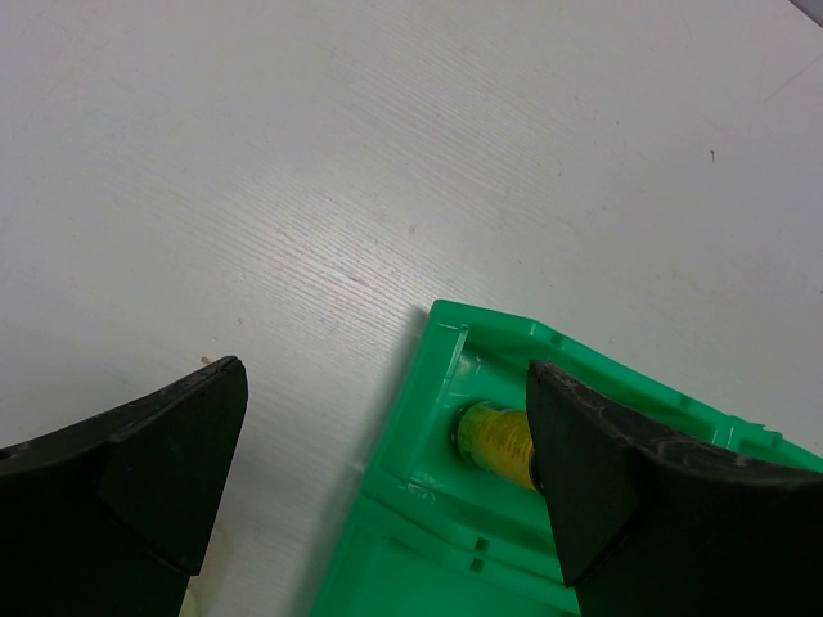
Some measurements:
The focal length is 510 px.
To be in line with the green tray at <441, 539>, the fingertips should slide 2.5 cm right.
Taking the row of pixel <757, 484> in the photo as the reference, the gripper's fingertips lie above it.
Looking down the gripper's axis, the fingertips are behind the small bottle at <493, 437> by 4.0 cm.
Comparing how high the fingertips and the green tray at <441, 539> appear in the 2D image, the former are higher.
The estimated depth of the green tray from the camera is 25.0 cm.
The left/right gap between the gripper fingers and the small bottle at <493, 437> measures 5.4 cm right.
